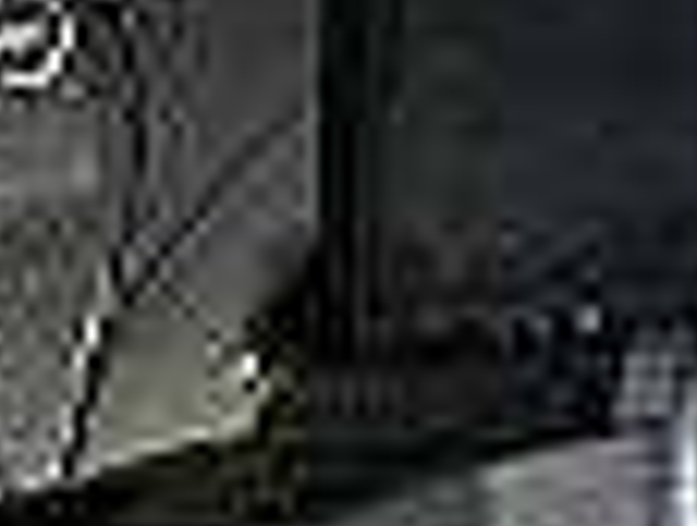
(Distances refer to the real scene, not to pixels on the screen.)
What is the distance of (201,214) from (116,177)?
0.196 feet

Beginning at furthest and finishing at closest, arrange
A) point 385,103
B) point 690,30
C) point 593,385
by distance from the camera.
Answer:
point 385,103 > point 690,30 > point 593,385

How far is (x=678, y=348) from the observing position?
34.1 cm

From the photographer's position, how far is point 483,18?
0.51m

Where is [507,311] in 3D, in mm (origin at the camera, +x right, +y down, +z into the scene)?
(70, 22, 465)

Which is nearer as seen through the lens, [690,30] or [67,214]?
[690,30]

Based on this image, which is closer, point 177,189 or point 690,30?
point 690,30

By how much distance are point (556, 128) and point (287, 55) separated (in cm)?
13.7

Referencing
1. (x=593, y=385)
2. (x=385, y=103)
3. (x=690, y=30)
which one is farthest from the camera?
(x=385, y=103)

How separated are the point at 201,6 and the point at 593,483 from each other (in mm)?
358

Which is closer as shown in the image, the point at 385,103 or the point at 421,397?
the point at 421,397

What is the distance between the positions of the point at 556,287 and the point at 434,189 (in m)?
0.08

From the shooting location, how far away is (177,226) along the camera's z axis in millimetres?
540

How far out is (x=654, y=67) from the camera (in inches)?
17.85

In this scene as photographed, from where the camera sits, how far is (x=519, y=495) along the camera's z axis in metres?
0.26

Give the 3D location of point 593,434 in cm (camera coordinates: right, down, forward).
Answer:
(7.1, 5.0, 30.3)

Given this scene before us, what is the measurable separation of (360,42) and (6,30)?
0.20 m

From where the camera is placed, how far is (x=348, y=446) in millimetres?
346

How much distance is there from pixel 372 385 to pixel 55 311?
248 mm

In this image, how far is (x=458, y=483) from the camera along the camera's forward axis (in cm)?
23.9

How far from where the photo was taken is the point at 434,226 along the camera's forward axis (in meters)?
0.49

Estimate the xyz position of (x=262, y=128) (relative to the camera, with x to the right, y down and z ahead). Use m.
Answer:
(-0.039, -0.065, 0.521)

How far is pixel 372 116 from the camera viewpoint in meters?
0.52
